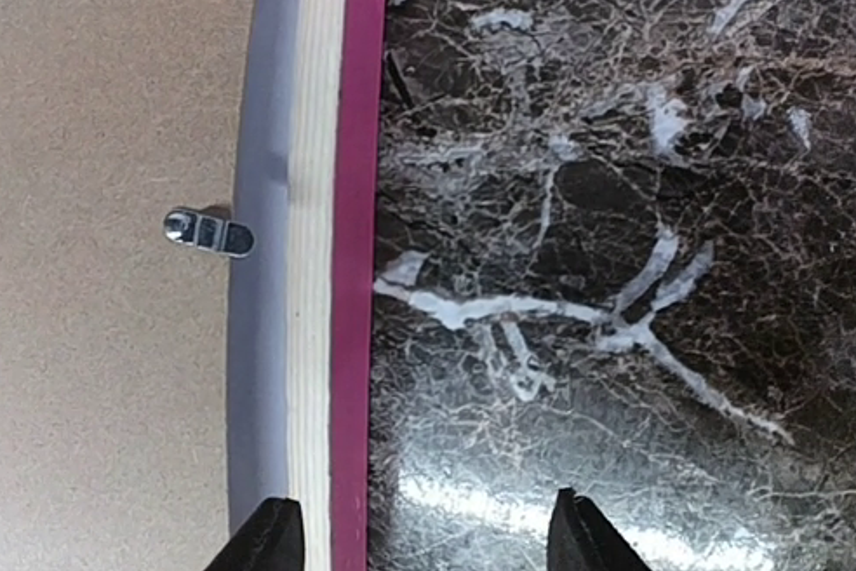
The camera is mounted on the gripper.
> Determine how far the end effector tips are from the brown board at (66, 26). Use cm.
14.6 centimetres.
